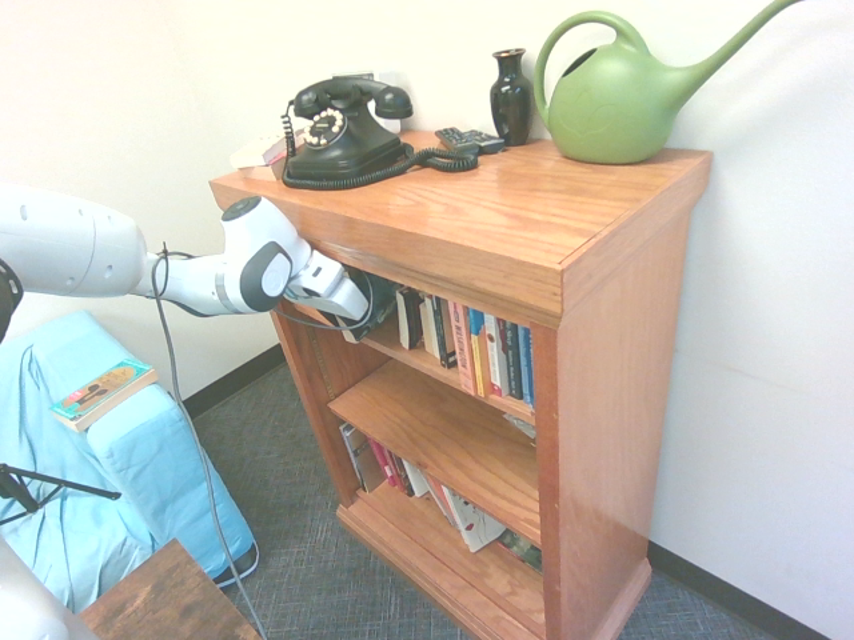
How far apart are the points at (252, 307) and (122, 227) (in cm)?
21.9
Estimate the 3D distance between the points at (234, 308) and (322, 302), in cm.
17.7
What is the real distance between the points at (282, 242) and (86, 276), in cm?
30.0
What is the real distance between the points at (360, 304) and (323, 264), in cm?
9.1
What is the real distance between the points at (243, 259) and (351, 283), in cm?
18.5
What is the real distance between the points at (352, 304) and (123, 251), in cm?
37.3
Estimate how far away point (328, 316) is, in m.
0.998
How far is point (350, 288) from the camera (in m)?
0.874
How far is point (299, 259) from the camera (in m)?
0.846
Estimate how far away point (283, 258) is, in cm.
79.1
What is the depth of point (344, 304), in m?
0.869
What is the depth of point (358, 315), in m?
0.893
